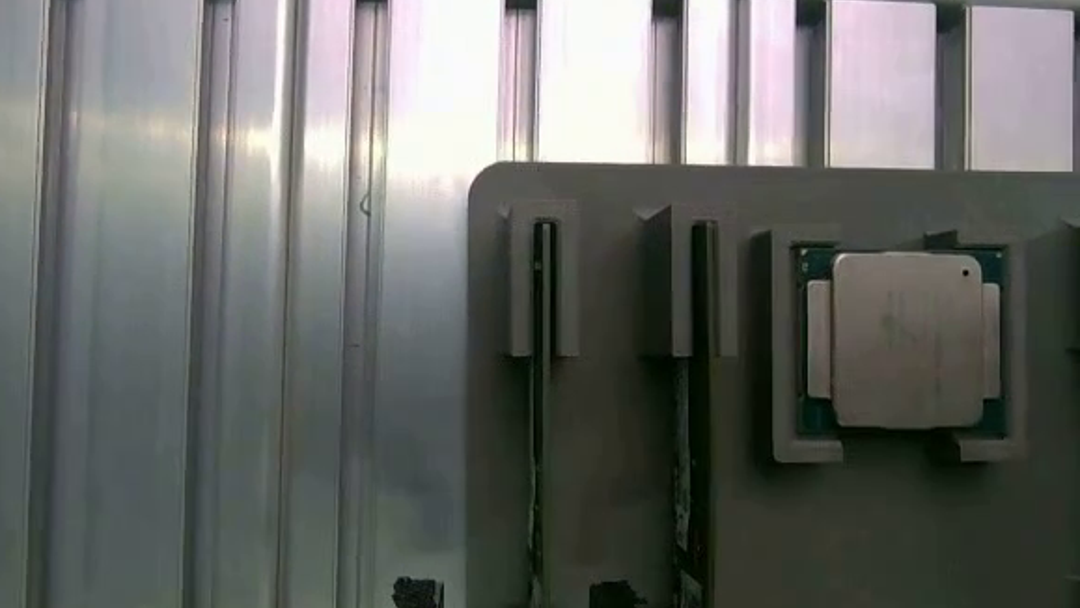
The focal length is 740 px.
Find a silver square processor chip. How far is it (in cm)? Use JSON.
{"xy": [907, 310], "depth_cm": 17.6}
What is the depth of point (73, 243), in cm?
18.9
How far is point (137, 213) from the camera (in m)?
0.190
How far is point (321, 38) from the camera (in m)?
0.194
